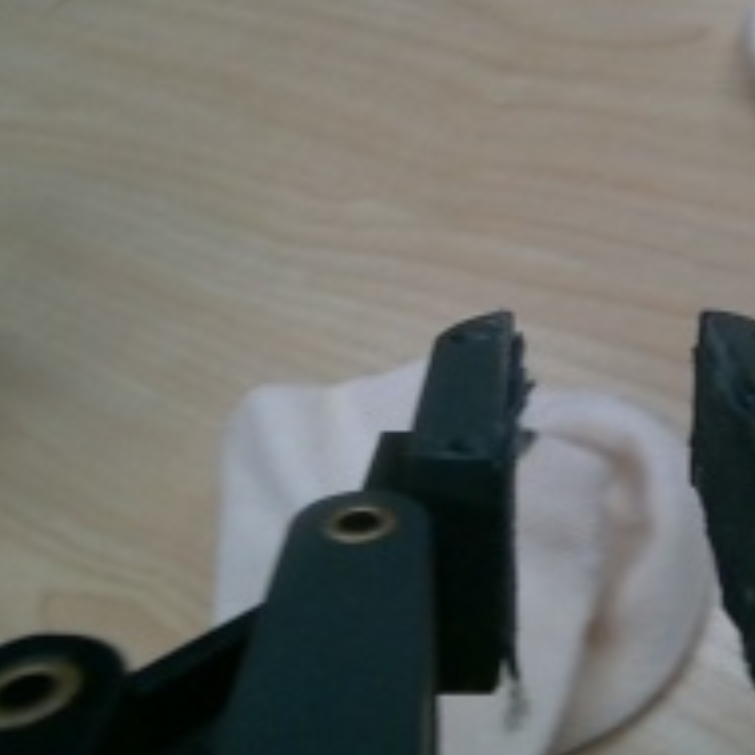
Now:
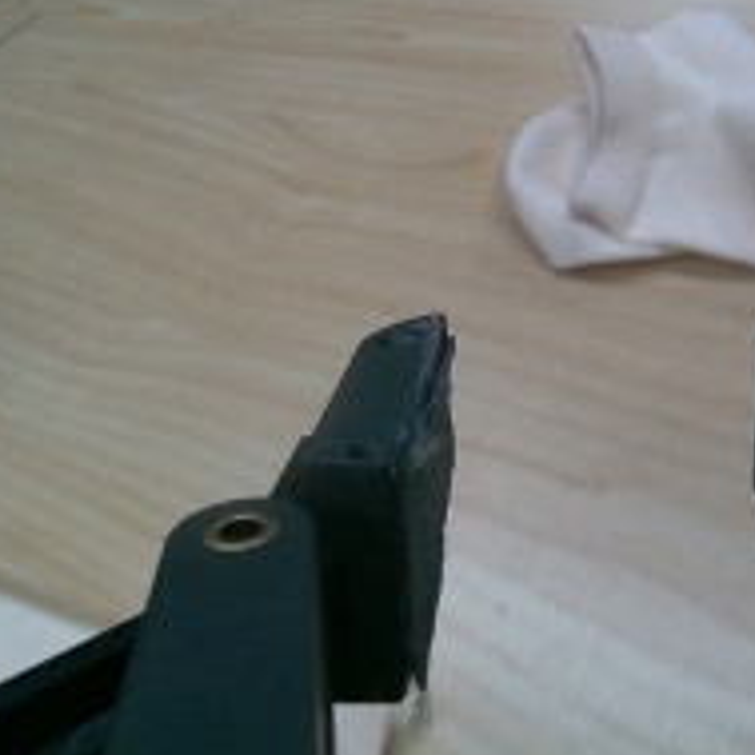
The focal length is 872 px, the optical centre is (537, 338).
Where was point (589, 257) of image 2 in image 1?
out of view
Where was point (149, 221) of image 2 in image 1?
[342, 105]
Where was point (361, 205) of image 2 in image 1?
[576, 84]
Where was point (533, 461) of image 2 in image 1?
out of view
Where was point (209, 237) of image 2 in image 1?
[411, 119]
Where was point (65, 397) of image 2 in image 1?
[282, 277]
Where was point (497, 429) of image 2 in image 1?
out of view
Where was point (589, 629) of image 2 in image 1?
out of view
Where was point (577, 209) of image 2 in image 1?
out of view
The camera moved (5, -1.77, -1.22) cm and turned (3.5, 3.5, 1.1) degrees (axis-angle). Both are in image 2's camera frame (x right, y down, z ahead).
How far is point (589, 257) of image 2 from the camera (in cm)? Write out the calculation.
In image 1: out of view, so can't triangulate
Depth by eye ~ 22.9 cm
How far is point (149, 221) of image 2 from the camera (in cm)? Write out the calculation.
In image 1: (342, 105)
Lens distortion: small
Without the rotation = (342, 105) rotated by (-3.5, -3.5, -1.1) degrees = (284, 162)
Disparity in x = 284 - 149 = 135 px
Pixels from centre = 284 - 537 = -253 px
Depth = (focal length * move right - pixels from centre * move ahead) / disparity = (872 * 5 - (-253) * (-1.22)) / 135 = (4360 - 308.66) / 135 = 4051.34 / 135 = 30.0 cm
